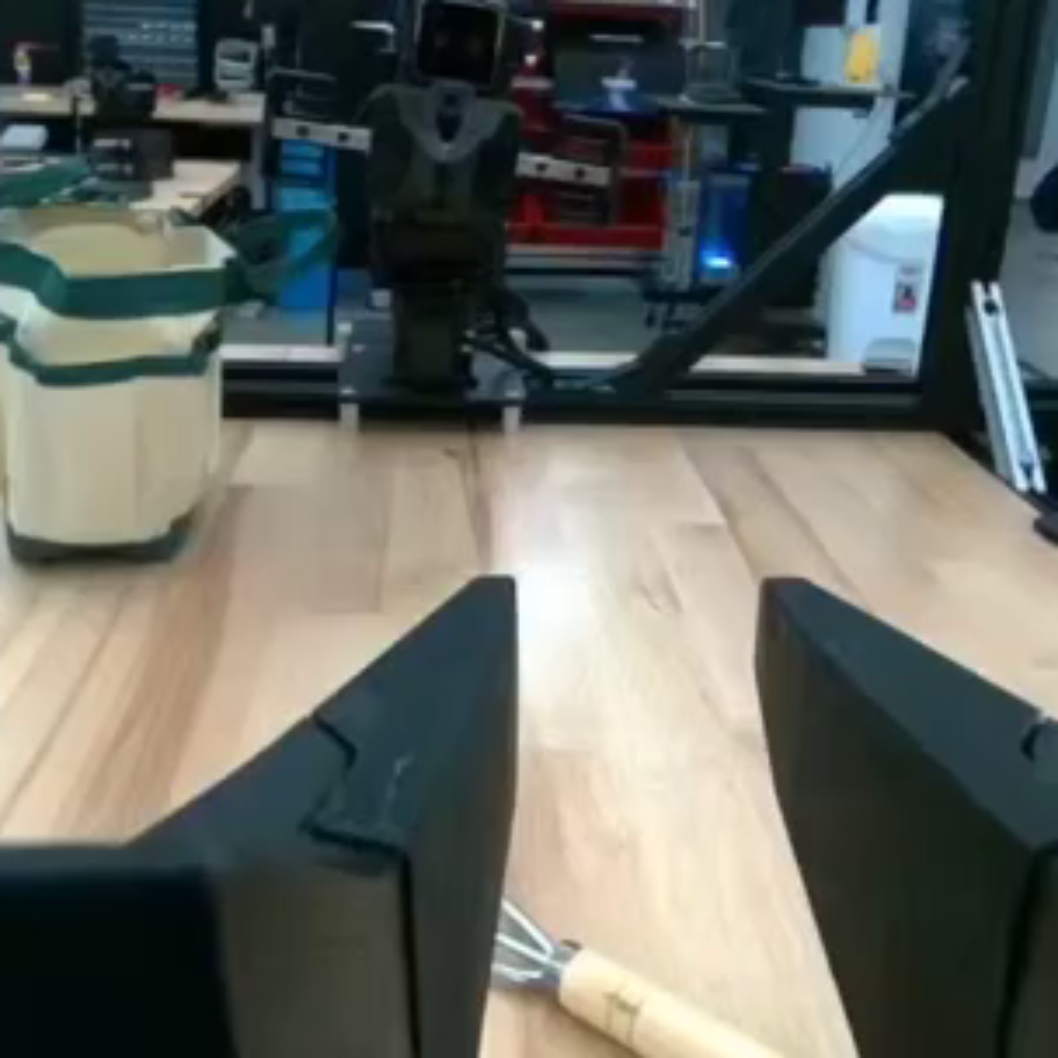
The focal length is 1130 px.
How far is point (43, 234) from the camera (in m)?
0.53
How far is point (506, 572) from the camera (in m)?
0.55
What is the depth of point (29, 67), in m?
4.55
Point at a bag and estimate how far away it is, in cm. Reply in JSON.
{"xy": [81, 339], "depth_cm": 47.8}
